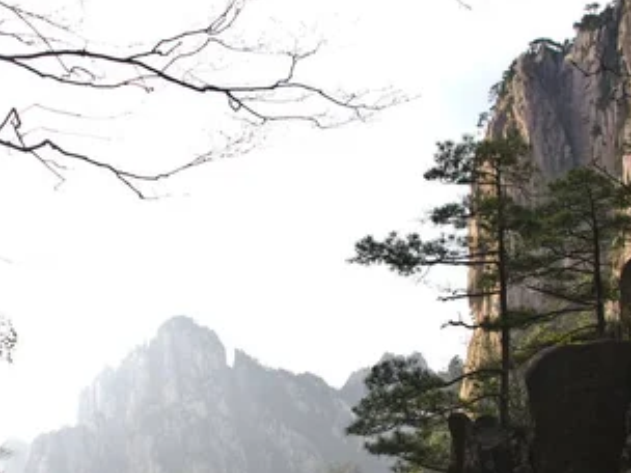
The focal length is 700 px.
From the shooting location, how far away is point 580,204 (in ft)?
48.1

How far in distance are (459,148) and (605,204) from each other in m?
3.41

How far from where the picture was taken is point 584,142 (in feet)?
177

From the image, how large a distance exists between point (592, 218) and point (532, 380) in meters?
6.12

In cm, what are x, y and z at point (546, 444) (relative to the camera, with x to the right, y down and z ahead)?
(310, 280, 920)

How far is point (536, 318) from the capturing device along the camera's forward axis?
14.0 m

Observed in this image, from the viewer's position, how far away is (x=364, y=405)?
14.9m

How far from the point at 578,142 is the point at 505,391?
4546cm

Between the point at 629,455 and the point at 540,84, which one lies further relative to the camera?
the point at 540,84

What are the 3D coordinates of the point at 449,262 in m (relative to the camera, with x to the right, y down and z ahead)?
(2.73, 0.55, 14.17)

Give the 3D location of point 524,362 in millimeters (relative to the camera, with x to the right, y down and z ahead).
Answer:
(4733, 2861, 15673)

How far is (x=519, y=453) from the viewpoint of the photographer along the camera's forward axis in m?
9.73

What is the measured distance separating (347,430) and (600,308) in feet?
19.2

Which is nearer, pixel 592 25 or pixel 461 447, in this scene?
pixel 461 447

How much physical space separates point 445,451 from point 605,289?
5214 millimetres

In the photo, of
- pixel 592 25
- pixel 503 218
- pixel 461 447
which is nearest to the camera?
pixel 461 447

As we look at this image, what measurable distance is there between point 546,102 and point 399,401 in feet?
152

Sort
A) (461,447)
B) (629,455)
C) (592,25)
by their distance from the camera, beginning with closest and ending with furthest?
1. (629,455)
2. (461,447)
3. (592,25)

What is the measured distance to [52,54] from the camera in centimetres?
371

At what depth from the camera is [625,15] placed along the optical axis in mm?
43321

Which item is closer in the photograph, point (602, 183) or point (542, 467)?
point (542, 467)

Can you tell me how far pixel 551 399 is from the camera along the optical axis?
9361 mm

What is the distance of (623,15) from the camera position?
44655 mm
